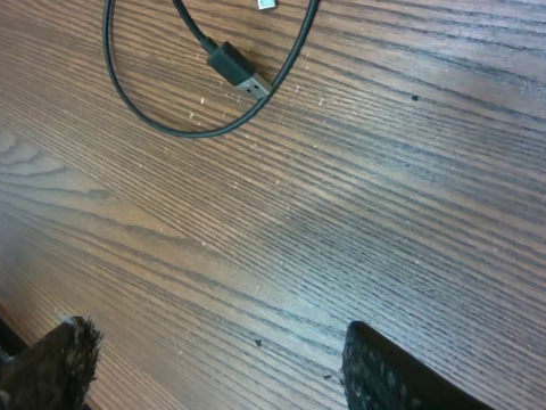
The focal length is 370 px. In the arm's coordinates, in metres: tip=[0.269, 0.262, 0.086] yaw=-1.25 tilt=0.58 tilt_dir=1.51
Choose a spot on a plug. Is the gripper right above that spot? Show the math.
Plug: pixel (231, 64)
Spot straight below the gripper: (330, 238)
Error right in the image ≈ -0.043 m
Error up in the image ≈ 0.079 m
Image right, in the arm's axes = (cos(yaw), sin(yaw)) = (cos(-1.25), sin(-1.25)) = (0.315, -0.949)
Image up, in the arm's axes = (-sin(yaw), cos(yaw)) = (0.949, 0.315)
Move = error right × image right + error up × image up = -0.043 × (0.315, -0.949) + 0.079 × (0.949, 0.315) = (0.061, 0.066) m
New position = tip + move = (0.269, 0.262) + (0.061, 0.066) = (0.330, 0.328) m
Length of the move = √(0.061² + 0.066²) = 0.090 m
Lined up (within 0.02 m)? 0.090 ≥ 0.02, so no
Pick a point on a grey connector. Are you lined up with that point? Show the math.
Grey connector: pixel (254, 85)
Spot straight below the gripper: (330, 238)
Error right in the image ≈ -0.037 m
Error up in the image ≈ 0.069 m
Image right, in the arm's axes = (cos(yaw), sin(yaw)) = (cos(-1.25), sin(-1.25)) = (0.315, -0.949)
Image up, in the arm's axes = (-sin(yaw), cos(yaw)) = (0.949, 0.315)
Move = error right × image right + error up × image up = -0.037 × (0.315, -0.949) + 0.069 × (0.949, 0.315) = (0.054, 0.057) m
New position = tip + move = (0.269, 0.262) + (0.054, 0.057) = (0.323, 0.319) m
Length of the move = √(0.054² + 0.057²) = 0.079 m
Lined up (within 0.02 m)? 0.079 ≥ 0.02, so no
